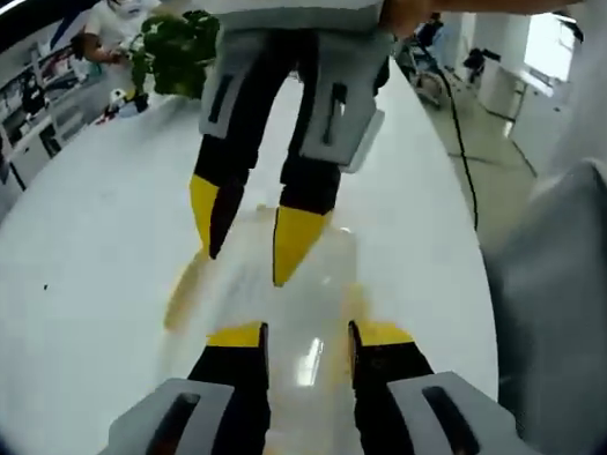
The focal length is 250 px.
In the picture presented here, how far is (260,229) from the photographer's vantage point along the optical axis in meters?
0.280

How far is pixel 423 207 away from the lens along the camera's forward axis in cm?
29.2

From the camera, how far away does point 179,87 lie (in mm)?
466

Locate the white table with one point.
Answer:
[83,277]

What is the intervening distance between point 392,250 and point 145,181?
0.392m

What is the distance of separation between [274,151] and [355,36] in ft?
1.034

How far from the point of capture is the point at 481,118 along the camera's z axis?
2398mm

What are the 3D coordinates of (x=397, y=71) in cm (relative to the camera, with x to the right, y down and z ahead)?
(36.1, -59.7, 75.4)

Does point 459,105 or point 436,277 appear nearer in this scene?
point 436,277

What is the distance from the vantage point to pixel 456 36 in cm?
281.9

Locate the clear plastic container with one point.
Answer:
(305, 292)

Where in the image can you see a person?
(113, 22)

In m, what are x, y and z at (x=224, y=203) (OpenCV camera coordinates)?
(-0.045, -0.013, 0.134)

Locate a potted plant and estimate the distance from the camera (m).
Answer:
[174,52], 0.366 m

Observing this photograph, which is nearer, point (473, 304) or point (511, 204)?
point (473, 304)

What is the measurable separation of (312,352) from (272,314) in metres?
0.051

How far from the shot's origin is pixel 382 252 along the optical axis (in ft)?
0.830

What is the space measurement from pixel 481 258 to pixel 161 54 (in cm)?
67.8

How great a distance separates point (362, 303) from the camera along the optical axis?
0.218 meters

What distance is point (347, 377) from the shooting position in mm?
174

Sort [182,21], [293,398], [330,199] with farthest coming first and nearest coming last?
[182,21], [293,398], [330,199]
